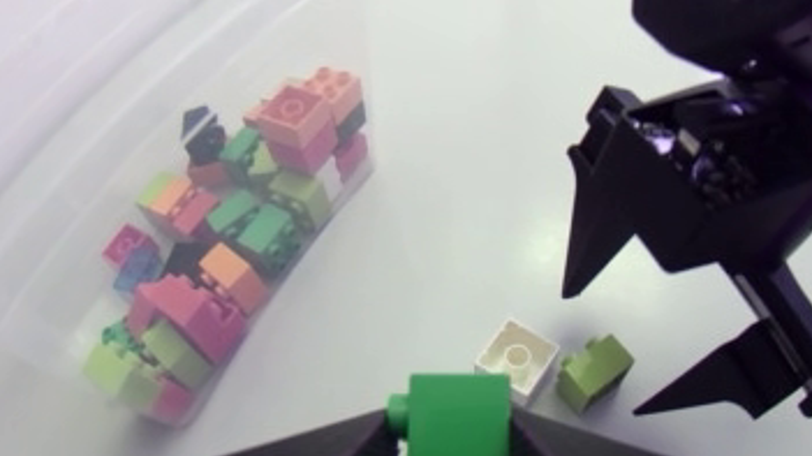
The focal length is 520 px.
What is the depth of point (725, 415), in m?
0.25
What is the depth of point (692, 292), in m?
0.29
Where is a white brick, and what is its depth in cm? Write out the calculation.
Location: (517, 357)
Edges: (492, 339), (547, 381)
Span in the image = √((547 - 492)² + (381 - 339)²) = 69 px
True span ≈ 3.5 cm
Depth = focal length · true span / span in the image = 520 · 3.5 / 69 = 26.4 cm
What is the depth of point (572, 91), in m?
0.40
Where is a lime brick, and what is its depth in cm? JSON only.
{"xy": [600, 373], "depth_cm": 24.0}
